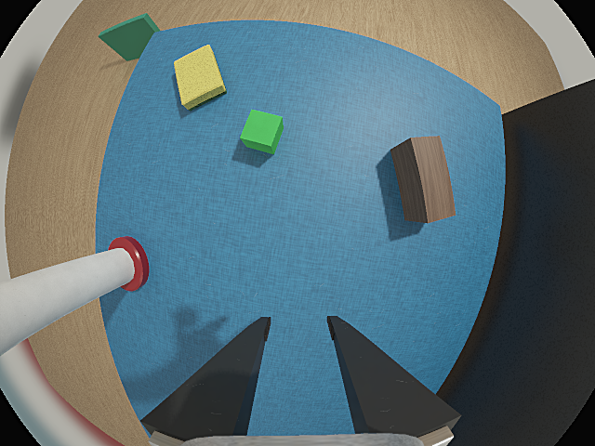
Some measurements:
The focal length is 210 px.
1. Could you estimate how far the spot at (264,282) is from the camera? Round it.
0.28m
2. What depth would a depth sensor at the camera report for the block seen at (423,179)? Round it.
0.21m
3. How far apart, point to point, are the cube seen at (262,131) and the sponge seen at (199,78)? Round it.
0.14m
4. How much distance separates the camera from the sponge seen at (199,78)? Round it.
0.23m
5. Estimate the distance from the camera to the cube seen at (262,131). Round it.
0.23m
